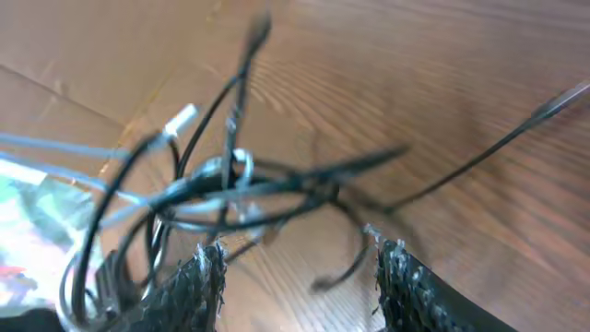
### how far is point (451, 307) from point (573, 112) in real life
26.5 centimetres

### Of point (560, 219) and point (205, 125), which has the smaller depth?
point (560, 219)

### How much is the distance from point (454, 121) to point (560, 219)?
11.7 centimetres

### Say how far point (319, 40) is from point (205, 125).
26.7 centimetres

